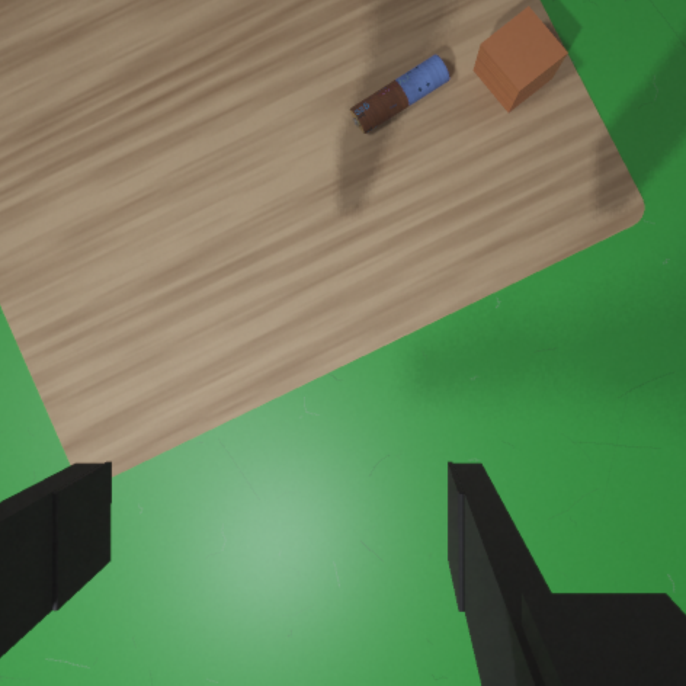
What left-right shift would put the TCP in line with the battery at pixel (x=400, y=93)? Measure in mm.
Answer:
right by 30
What vertical offset, in the gripper frame, lies between the battery at pixel (x=400, y=93) and the gripper's approach axis? Measure in mm.
Answer:
up by 148
Is point (x=574, y=60) beyond where the jaws end up after a 300 mm advance along their pointing direction?
Answer:
No
